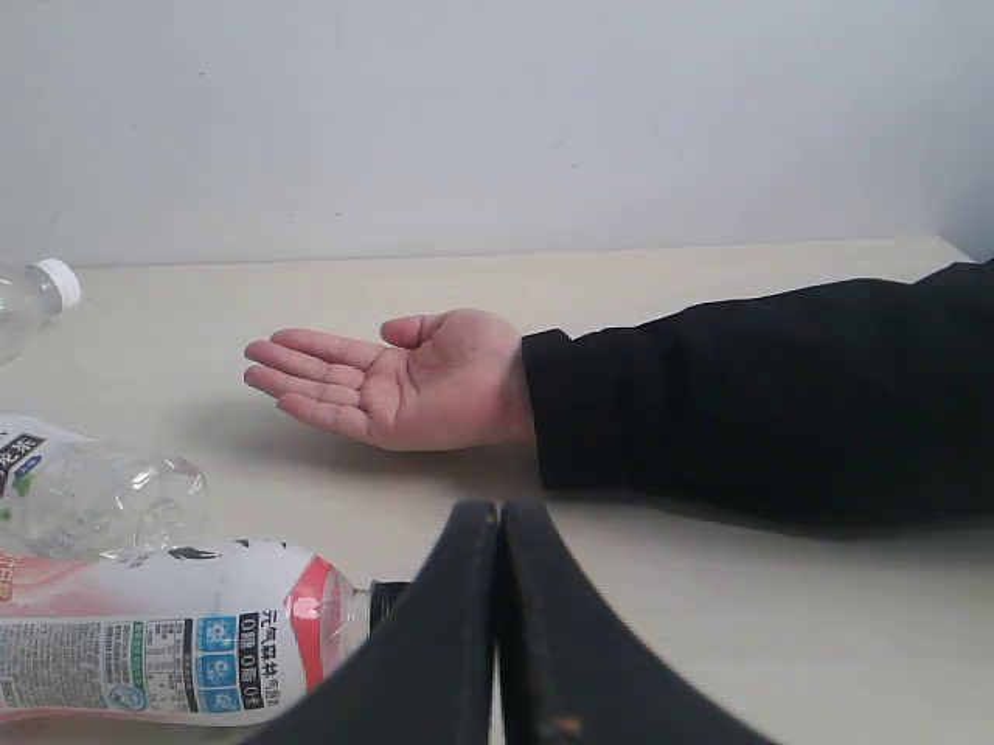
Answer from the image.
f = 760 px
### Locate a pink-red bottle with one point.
(156,637)

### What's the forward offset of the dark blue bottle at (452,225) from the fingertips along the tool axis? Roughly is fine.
I can't answer that: there isn't a dark blue bottle in the photo.

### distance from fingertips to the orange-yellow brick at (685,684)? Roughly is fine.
No orange-yellow brick in view, so I can't say.

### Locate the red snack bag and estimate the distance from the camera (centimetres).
I don't see a red snack bag.

